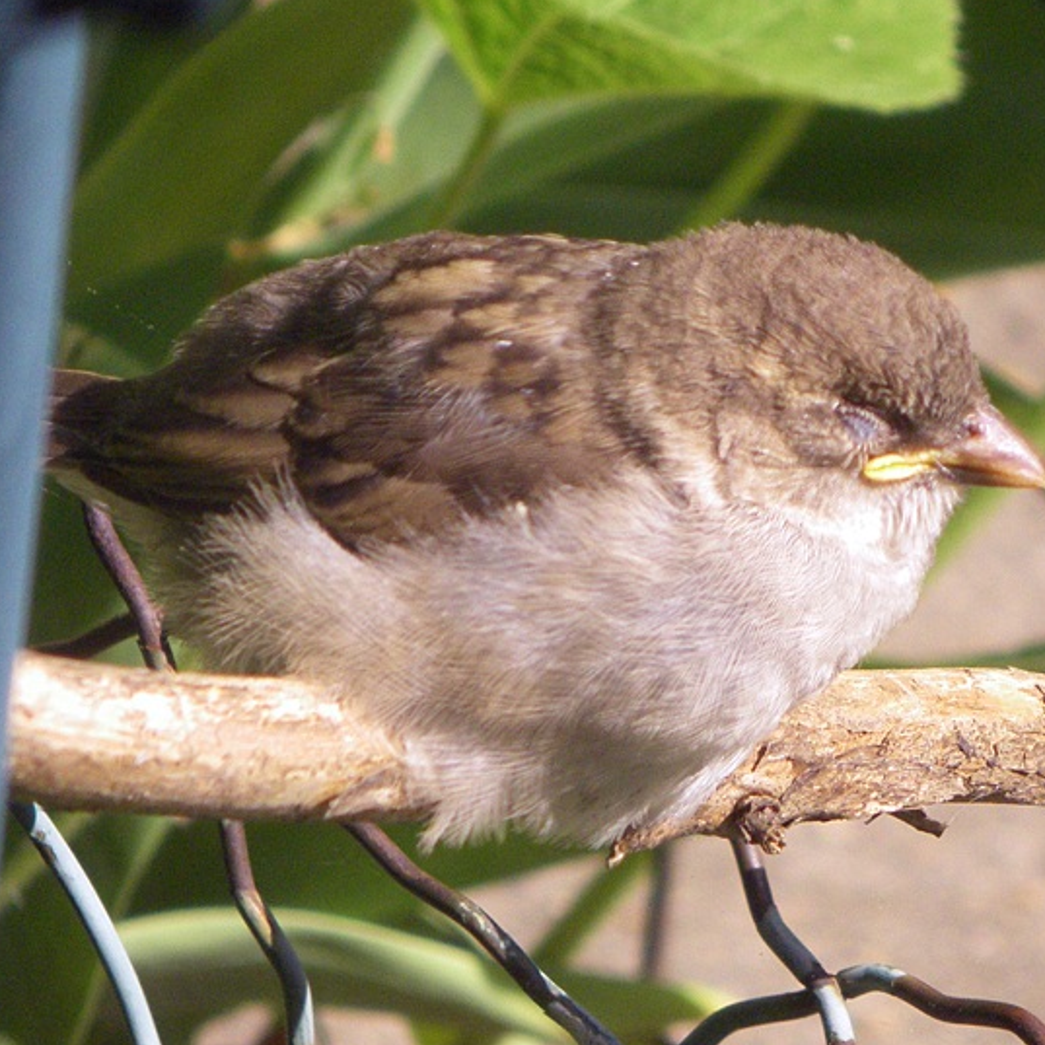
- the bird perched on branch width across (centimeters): 5.7
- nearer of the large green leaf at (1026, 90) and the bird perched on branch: bird perched on branch
